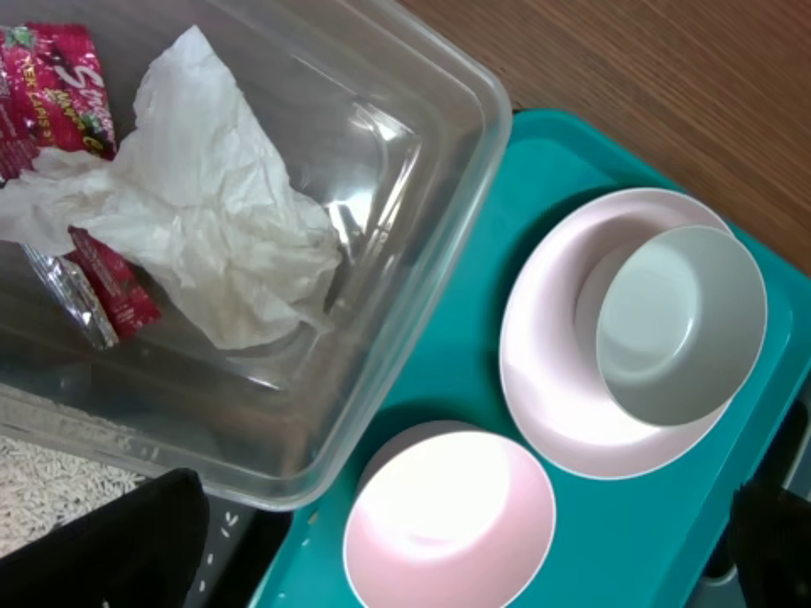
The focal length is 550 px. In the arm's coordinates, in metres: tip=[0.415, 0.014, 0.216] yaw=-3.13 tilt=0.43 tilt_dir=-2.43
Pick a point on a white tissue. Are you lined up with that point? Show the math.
White tissue: at (193, 205)
Going straight down, the gripper lands at: (335, 296)
Offset right in the image ≈ -0.063 m
Offset up in the image ≈ 0.050 m
Image right, in the arm's axes = (cos(yaw), sin(yaw)) = (cos(-3.13), sin(-3.13)) = (-1.000, -0.012)
Image up, in the arm's axes = (-sin(yaw), cos(yaw)) = (0.012, -1.000)
Move = offset right * image right + offset up * image up = -0.063 * (-1.000, -0.012) + 0.050 * (0.012, -1.000) = (0.064, -0.049) m
Target = tip + move = (0.415, 0.014) + (0.064, -0.049) = (0.479, -0.035) m
Length of the move = sqrt(0.064^2 + (-0.049)^2) = 0.081 m
Lined up (within 0.02 m)? 0.081 >= 0.02, so no
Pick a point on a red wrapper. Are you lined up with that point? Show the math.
Red wrapper: at (17, 73)
Going straight down, the gripper lands at: (335, 296)
Offset right in the image ≈ -0.126 m
Offset up in the image ≈ 0.101 m
Image right, in the arm's axes = (cos(yaw), sin(yaw)) = (cos(-3.13), sin(-3.13)) = (-1.000, -0.012)
Image up, in the arm's axes = (-sin(yaw), cos(yaw)) = (0.012, -1.000)
Move = offset right * image right + offset up * image up = -0.126 * (-1.000, -0.012) + 0.101 * (0.012, -1.000) = (0.127, -0.099) m
Target = tip + move = (0.415, 0.014) + (0.127, -0.099) = (0.542, -0.085) m
Length of the move = sqrt(0.127^2 + (-0.099)^2) = 0.161 m
Lined up (within 0.02 m)? 0.161 >= 0.02, so no
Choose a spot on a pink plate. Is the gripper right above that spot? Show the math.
Pink plate: at (576, 428)
Going straight down, the gripper lands at: (335, 296)
Offset right in the image ≈ 0.150 m
Offset up in the image ≈ -0.092 m
Image right, in the arm's axes = (cos(yaw), sin(yaw)) = (cos(-3.13), sin(-3.13)) = (-1.000, -0.012)
Image up, in the arm's axes = (-sin(yaw), cos(yaw)) = (0.012, -1.000)
Move = offset right * image right + offset up * image up = 0.150 * (-1.000, -0.012) + (-0.092) * (0.012, -1.000) = (-0.151, 0.090) m
Target = tip + move = (0.415, 0.014) + (-0.151, 0.090) = (0.264, 0.104) m
Length of the move = sqrt((-0.151)^2 + 0.090^2) = 0.176 m
Lined up (within 0.02 m)? 0.176 >= 0.02, so no
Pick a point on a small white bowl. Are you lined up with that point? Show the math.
Small white bowl: at (453, 514)
Going straight down, the gripper lands at: (335, 296)
Offset right in the image ≈ 0.065 m
Offset up in the image ≈ -0.137 m
Image right, in the arm's axes = (cos(yaw), sin(yaw)) = (cos(-3.13), sin(-3.13)) = (-1.000, -0.012)
Image up, in the arm's axes = (-sin(yaw), cos(yaw)) = (0.012, -1.000)
Move = offset right * image right + offset up * image up = 0.065 * (-1.000, -0.012) + (-0.137) * (0.012, -1.000) = (-0.067, 0.136) m
Target = tip + move = (0.415, 0.014) + (-0.067, 0.136) = (0.348, 0.150) m
Length of the move = sqrt((-0.067)^2 + 0.136^2) = 0.152 m
Lined up (within 0.02 m)? 0.152 >= 0.02, so no
